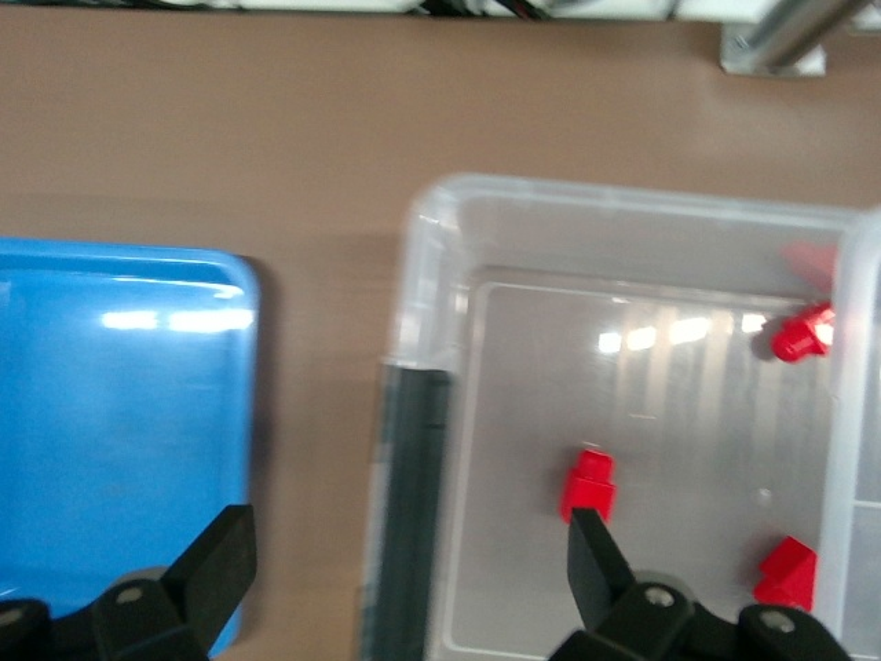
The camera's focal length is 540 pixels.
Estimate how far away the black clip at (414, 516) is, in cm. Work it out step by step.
True size ≈ 2.9 cm
Edges: (382, 513), (437, 519)
Apparent size = √((437 − 382)² + (519 − 513)²) = 55 px
Depth = focal length × true size / apparent size = 540 × 2.9 / 55 = 28.5 cm
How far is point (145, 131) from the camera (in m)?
0.451
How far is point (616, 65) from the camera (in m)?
0.438
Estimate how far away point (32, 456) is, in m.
0.456
